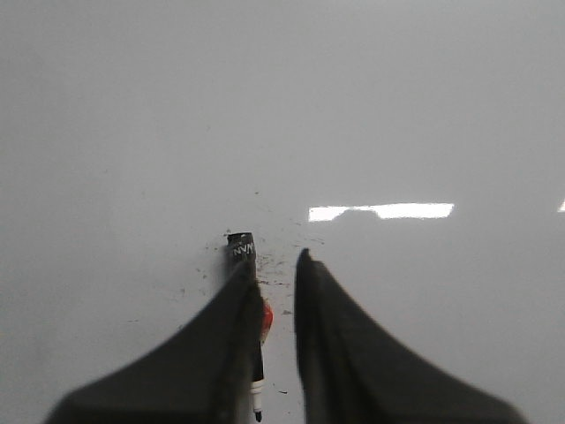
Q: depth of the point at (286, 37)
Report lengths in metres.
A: 0.375 m.
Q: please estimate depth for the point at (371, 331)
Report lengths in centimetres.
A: 8.2 cm.
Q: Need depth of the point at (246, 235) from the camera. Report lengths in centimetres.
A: 33.7 cm.
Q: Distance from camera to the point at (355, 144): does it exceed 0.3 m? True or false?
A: True.
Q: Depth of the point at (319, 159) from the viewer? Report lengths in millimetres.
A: 367 mm.
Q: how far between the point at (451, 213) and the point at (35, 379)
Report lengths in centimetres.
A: 36.4 cm.
